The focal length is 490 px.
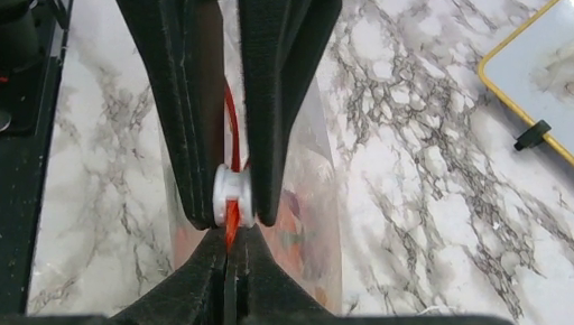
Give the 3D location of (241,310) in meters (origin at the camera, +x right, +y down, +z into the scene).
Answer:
(-0.008, 0.025, 0.081)

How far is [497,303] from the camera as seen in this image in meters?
0.405

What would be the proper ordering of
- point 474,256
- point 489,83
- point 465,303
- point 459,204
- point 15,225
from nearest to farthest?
1. point 15,225
2. point 465,303
3. point 474,256
4. point 459,204
5. point 489,83

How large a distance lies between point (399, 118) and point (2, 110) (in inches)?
15.39

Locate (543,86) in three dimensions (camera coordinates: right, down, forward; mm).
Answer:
(265, -78, 520)

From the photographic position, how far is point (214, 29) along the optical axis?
142 millimetres

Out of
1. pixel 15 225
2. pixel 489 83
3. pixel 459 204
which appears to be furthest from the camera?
pixel 489 83

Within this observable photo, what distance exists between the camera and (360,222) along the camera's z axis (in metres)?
0.431

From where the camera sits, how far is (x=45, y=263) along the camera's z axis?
356 mm

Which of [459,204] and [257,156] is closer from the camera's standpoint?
[257,156]

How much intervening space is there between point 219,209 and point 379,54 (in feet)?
1.649

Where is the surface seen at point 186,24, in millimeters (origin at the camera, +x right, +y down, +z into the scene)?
(-23, -32, 111)

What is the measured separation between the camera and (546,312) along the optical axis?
40.9cm

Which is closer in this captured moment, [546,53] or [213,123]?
[213,123]

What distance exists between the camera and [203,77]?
4.79 inches

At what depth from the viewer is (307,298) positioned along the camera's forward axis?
0.086 metres

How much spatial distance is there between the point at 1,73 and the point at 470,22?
0.568 meters

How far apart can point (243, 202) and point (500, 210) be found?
0.408 meters

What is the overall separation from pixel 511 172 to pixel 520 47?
141 millimetres

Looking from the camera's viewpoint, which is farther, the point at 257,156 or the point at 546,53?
the point at 546,53

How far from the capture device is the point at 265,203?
0.118 metres

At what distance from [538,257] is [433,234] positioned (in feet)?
0.317

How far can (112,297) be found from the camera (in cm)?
35.0
